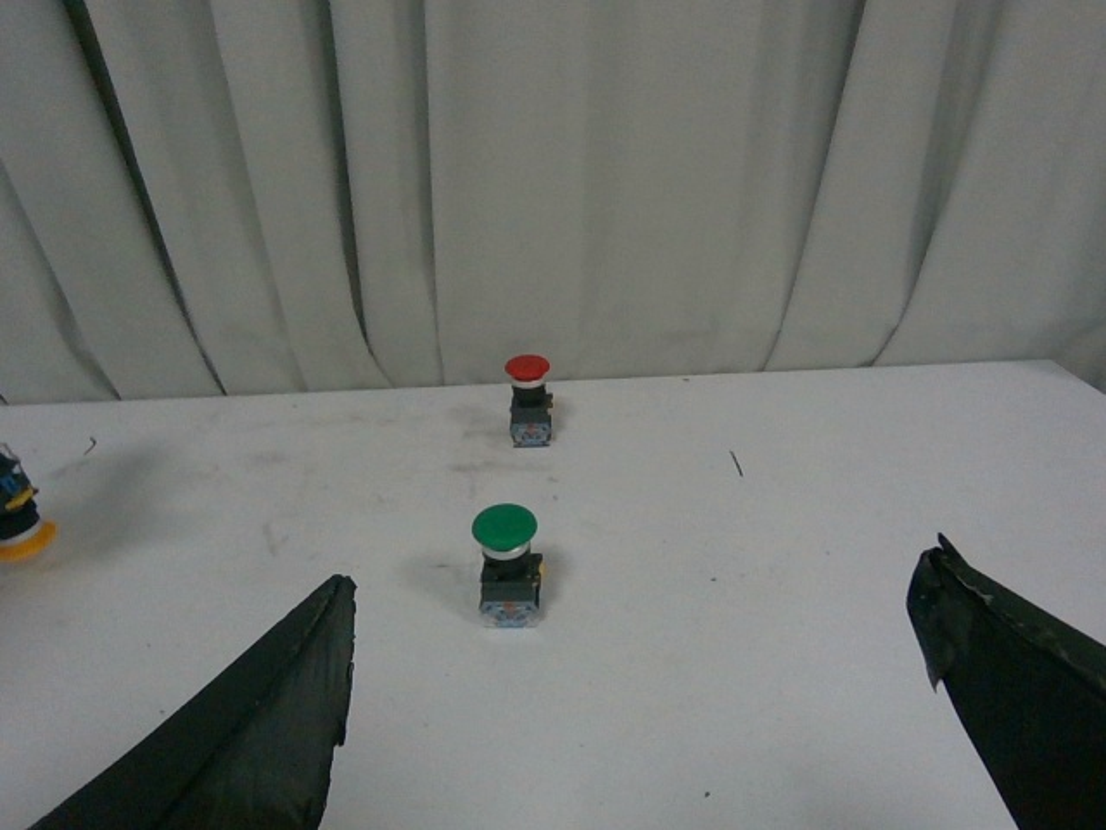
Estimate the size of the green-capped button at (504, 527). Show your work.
Physical span ≈ 3.7 cm
Opposite edges: (472, 527), (536, 527)
Span in pixels = 536 − 472 = 64 px
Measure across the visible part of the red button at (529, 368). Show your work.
Physical span ≈ 3.6 cm
Opposite edges: (505, 368), (548, 368)
Span in pixels = 548 − 505 = 43 px
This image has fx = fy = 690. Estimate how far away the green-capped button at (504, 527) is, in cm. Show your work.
Depth = focal length × physical span ÷ span in pixels = 690 × 3.7 ÷ 64 = 39.9 cm
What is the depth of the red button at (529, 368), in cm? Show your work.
Depth = focal length × physical span ÷ span in pixels = 690 × 3.6 ÷ 43 = 57.8 cm
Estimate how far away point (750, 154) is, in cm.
59.0
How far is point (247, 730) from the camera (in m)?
0.071
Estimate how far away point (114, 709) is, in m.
0.391
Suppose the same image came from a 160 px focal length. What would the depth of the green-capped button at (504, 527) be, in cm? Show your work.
Depth = focal length × physical span ÷ span in pixels = 160 × 3.7 ÷ 64 = 9.2 cm
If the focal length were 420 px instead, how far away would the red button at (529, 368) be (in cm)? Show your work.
Depth = focal length × physical span ÷ span in pixels = 420 × 3.6 ÷ 43 = 35.2 cm
